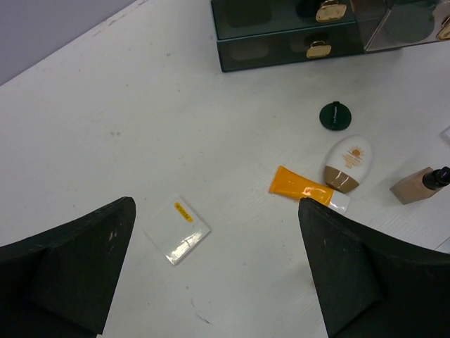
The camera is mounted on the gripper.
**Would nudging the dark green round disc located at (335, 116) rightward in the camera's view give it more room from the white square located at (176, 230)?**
yes

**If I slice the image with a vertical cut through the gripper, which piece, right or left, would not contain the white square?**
right

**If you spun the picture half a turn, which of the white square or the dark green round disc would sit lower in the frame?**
the dark green round disc

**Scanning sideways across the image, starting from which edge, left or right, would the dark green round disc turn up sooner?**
right

